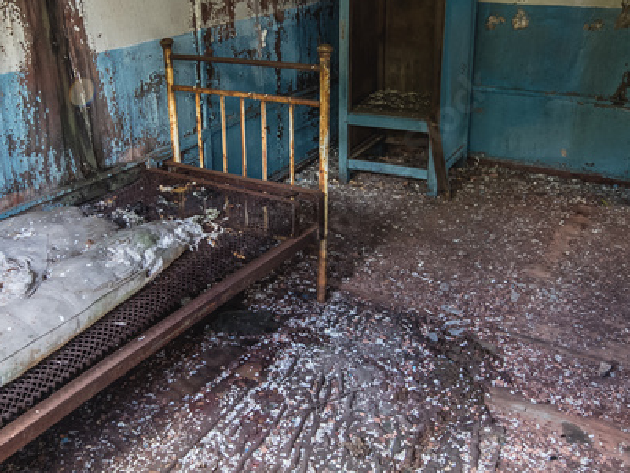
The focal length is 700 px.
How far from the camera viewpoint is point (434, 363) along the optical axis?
276cm

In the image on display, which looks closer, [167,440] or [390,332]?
[167,440]

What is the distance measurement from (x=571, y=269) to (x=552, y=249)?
0.22 meters

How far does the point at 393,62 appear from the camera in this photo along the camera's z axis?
199 inches

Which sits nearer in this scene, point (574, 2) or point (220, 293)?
point (220, 293)

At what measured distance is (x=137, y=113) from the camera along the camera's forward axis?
130 inches

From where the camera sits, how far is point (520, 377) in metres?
2.72

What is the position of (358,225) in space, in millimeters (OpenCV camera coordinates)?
(217, -70, 3949)

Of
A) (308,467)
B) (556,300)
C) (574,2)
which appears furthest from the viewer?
(574,2)

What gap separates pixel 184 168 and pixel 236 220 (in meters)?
0.46

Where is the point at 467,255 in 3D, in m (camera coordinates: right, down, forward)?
(0.73, 0.08, 3.64)

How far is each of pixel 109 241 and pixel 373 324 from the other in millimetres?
1158

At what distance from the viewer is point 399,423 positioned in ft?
7.97

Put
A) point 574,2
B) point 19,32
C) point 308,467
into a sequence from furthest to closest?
point 574,2
point 19,32
point 308,467

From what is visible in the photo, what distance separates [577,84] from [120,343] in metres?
3.55

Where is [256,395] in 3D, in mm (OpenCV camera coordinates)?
(-224, 561, 2528)

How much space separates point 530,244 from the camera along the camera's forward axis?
378 cm

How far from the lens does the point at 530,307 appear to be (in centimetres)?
319

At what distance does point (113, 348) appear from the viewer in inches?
81.8

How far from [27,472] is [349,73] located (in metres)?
2.98

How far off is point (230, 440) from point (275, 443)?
0.49ft

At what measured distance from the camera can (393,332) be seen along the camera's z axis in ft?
9.65

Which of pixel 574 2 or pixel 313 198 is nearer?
pixel 313 198
